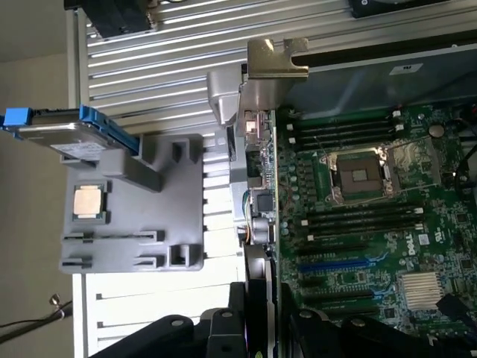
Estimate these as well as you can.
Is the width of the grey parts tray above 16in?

No.

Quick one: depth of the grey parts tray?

17.2in.

